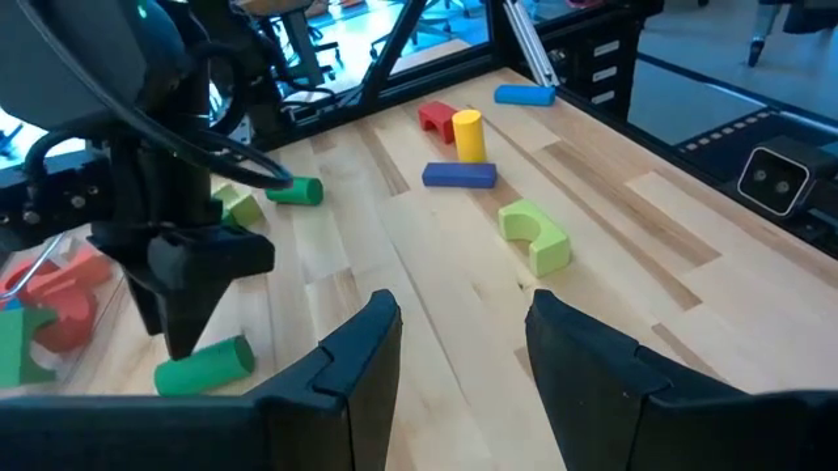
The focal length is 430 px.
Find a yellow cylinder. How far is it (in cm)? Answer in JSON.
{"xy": [466, 119], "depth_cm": 43.3}
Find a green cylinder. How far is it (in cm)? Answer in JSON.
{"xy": [223, 364], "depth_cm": 30.6}
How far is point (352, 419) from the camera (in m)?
0.060
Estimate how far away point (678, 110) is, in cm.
193.6
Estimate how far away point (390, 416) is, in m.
0.089
